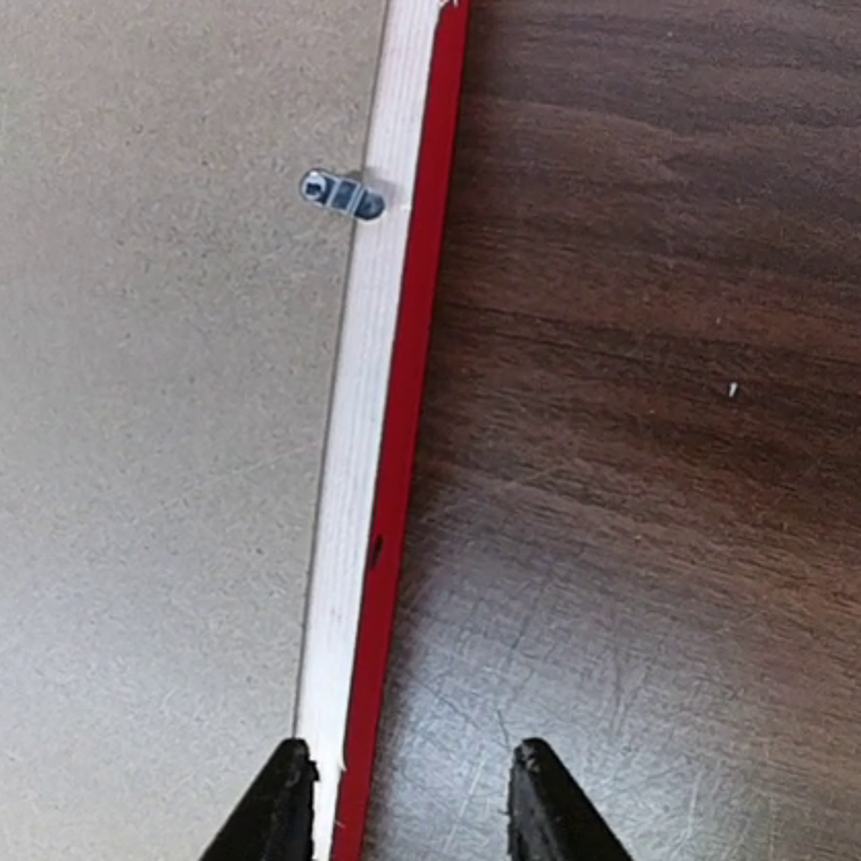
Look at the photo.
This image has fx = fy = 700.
How far does the brown board seen at (42, 305) sit to either side of the jaws?
A: left: 12.5 centimeters B: right: 12.5 centimeters
Answer:
A
Forward distance along the gripper's axis, fingertips to the brown board seen at (42, 305)?
A: 57.4 centimeters B: 29.2 centimeters C: 7.6 centimeters D: 14.9 centimeters
Answer:
D
To have my jaws aim straight at the brown board seen at (42, 305), which way in my camera view: up or down?
A: down B: up
Answer:
B
